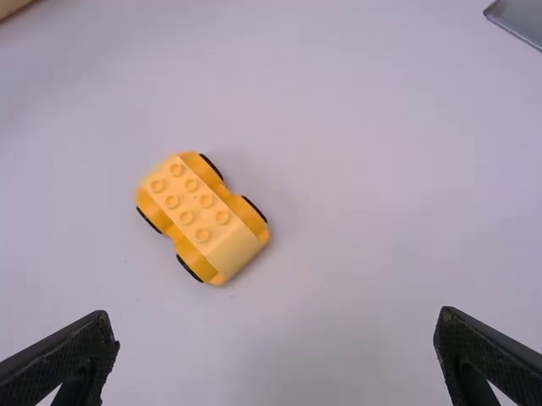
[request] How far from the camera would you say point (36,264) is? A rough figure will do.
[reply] About 25 cm
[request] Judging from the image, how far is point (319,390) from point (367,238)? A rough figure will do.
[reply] About 10 cm
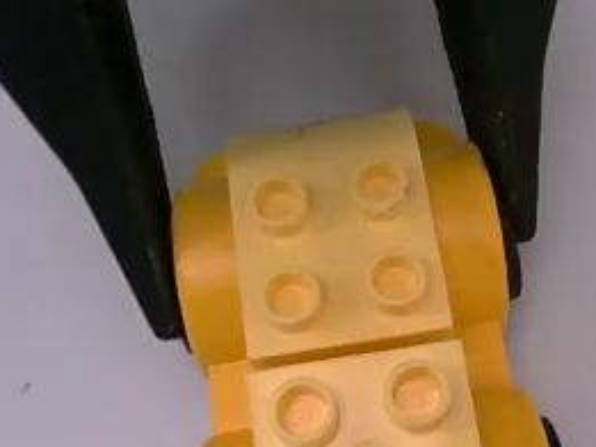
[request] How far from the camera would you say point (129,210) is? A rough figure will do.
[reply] About 14 cm
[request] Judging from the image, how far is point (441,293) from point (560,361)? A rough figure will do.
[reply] About 4 cm
